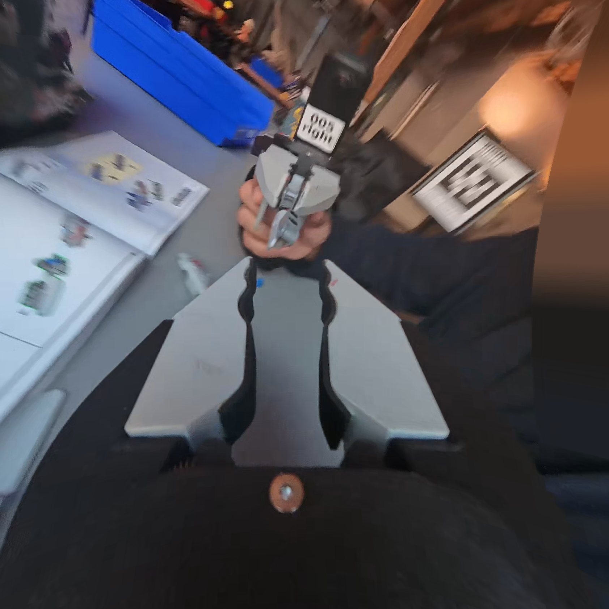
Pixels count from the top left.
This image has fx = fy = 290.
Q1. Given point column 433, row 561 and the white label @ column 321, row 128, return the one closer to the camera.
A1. I'd say point column 433, row 561.

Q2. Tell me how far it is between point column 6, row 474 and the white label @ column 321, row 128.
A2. I'd say 31.5 cm.

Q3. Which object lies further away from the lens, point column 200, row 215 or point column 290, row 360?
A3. Farther: point column 200, row 215

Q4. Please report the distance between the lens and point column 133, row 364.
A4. Close to 7.7 cm.

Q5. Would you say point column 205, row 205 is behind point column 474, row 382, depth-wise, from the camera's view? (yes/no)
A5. yes

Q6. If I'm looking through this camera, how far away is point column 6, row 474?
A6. About 11.5 cm.

